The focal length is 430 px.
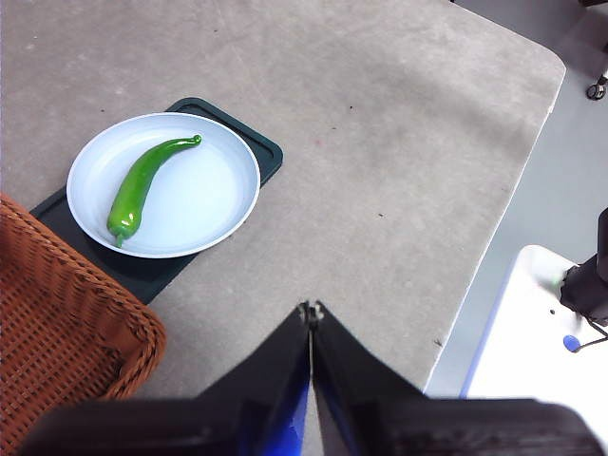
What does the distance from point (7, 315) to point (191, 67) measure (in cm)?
39.0

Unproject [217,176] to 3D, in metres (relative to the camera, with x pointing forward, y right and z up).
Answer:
(0.512, -0.111, 0.062)

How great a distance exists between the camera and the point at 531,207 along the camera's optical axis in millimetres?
1577

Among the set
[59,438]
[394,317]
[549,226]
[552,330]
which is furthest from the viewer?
[549,226]

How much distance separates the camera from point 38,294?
0.402 meters

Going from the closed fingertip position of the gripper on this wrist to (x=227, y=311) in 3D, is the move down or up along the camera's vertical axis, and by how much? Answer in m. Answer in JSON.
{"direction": "down", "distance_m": 0.056}

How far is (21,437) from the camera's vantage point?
1.104ft

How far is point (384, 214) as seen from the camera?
0.522 m

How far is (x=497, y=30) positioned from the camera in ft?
2.516

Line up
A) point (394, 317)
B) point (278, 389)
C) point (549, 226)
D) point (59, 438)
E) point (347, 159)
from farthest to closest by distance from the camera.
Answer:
point (549, 226), point (347, 159), point (394, 317), point (278, 389), point (59, 438)

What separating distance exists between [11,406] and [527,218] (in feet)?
5.195

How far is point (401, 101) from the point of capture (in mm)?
634

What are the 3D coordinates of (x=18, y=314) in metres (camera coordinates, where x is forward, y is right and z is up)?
(0.389, -0.263, -0.078)

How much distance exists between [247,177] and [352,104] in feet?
0.687

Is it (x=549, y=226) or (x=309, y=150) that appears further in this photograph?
(x=549, y=226)

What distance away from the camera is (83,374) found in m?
0.370

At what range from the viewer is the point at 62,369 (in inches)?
14.62

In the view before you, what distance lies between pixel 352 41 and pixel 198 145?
0.327 m

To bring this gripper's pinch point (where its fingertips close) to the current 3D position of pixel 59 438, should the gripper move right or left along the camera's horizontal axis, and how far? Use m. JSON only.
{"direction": "left", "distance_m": 0.030}

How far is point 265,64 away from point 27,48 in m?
0.321

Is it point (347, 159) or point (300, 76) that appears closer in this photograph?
point (347, 159)

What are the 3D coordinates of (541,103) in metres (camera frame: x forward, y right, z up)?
(0.676, 0.358, 0.196)

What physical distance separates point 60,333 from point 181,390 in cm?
11.9

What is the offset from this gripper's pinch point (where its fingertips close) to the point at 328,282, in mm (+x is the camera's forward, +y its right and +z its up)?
(330, 18, -31)

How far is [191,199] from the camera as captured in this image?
489mm

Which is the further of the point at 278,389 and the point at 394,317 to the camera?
the point at 394,317

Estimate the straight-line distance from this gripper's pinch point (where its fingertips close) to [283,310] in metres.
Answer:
0.313
